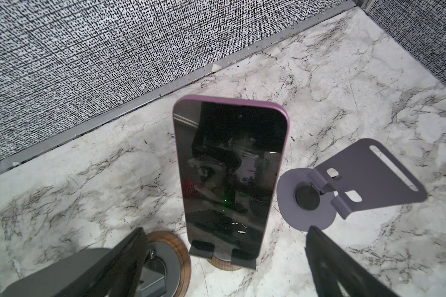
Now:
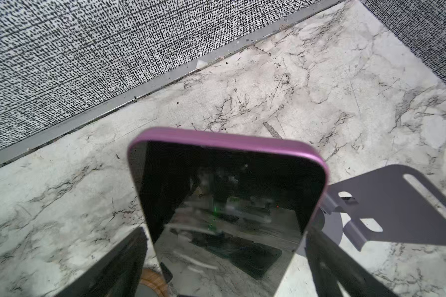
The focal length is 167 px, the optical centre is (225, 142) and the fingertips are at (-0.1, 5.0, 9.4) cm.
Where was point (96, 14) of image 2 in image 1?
[136, 28]
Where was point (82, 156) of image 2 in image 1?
[118, 140]
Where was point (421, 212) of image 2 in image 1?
[385, 177]
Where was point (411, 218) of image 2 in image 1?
[379, 184]
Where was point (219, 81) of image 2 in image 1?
[231, 81]
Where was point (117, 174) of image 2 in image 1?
[145, 156]
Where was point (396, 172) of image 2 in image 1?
[365, 145]
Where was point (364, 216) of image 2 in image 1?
[348, 189]
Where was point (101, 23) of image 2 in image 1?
[139, 35]
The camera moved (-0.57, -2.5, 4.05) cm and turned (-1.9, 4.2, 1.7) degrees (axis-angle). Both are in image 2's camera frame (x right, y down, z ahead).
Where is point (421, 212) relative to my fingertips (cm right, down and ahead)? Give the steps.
In image 1: (385, 177)
Lens distortion: small
With the camera's turn undone = (385, 177) rotated by (1.9, -4.2, -1.7) degrees = (363, 165)
Shift in x = 363 - 421 = -58 px
Pixels from centre = 363 - 225 = 138 px
Depth = (focal length × move right - pixels from centre × move ahead) / shift = (167 × (-0.57) - 138 × 4.05) / (-58) = (-95.19 - 558.9) / (-58) = -654.09 / (-58) = 11.3 cm
Right of the camera ≈ 13.3 cm
Down from the camera ≈ 4.4 cm
From the fingertips = (right, down, depth) - fingertips = (13.3, 4.4, 11.3) - (-0.1, 5.0, 9.4) = (13.4, -0.6, 1.9) cm
Would the fingertips close on that exact spot? no
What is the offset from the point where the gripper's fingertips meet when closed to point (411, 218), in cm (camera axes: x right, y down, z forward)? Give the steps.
In image 1: (379, 184)
Lens distortion: small
With the camera's turn undone = (379, 184) rotated by (1.9, -4.2, -1.7) degrees = (358, 172)
Shift in x = 358 - 411 = -53 px
Pixels from centre = 358 - 225 = 133 px
Depth = (focal length × move right - pixels from centre × move ahead) / shift = (167 × (-0.57) - 133 × 4.05) / (-53) = (-95.19 - 538.65) / (-53) = -633.84 / (-53) = 12.0 cm
Right of the camera ≈ 13.4 cm
Down from the camera ≈ 5.1 cm
From the fingertips = (right, down, depth) - fingertips = (13.4, 5.1, 12.0) - (-0.1, 5.0, 9.4) = (13.5, 0.1, 2.6) cm
Would the fingertips close on that exact spot? no
